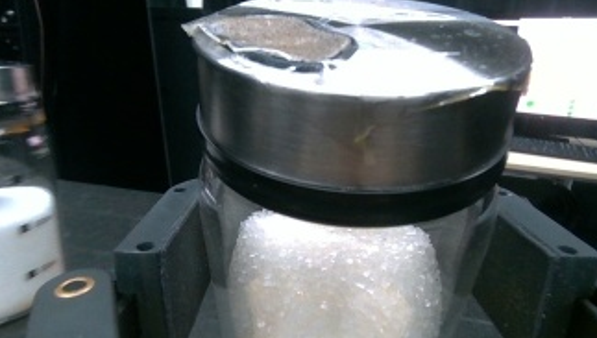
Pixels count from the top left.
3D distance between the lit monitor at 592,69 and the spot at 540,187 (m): 0.57
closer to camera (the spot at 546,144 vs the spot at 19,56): spot at 19,56
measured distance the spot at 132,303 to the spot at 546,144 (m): 1.73
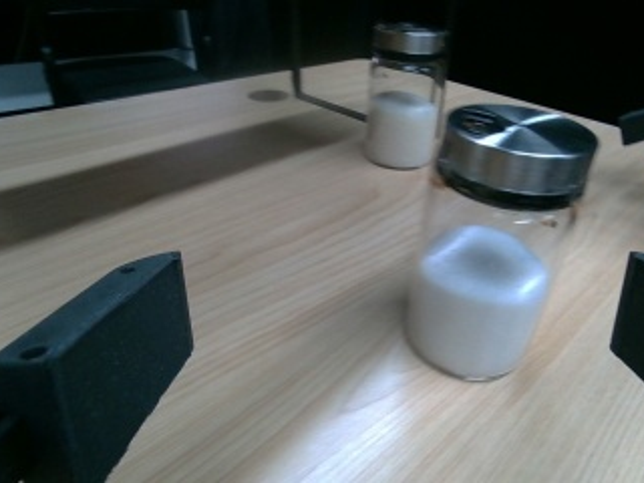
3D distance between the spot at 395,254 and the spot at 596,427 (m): 0.15
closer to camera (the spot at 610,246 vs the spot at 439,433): spot at 439,433
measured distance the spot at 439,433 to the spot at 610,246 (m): 0.23
